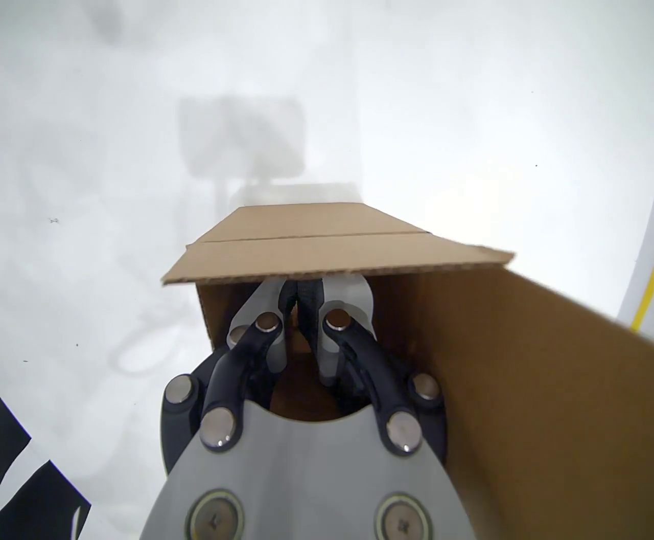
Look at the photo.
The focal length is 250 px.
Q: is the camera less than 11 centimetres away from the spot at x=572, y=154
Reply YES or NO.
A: NO.
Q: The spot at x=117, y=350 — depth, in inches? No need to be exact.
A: Its depth is about 8 inches.
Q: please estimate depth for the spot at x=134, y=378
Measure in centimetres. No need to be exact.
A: 20 centimetres or so.
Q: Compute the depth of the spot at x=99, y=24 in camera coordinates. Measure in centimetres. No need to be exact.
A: About 12 centimetres.
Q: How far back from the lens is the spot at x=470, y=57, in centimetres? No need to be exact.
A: 14 centimetres, roughly.
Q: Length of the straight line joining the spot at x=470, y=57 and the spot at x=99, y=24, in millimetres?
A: Just about 215 millimetres.
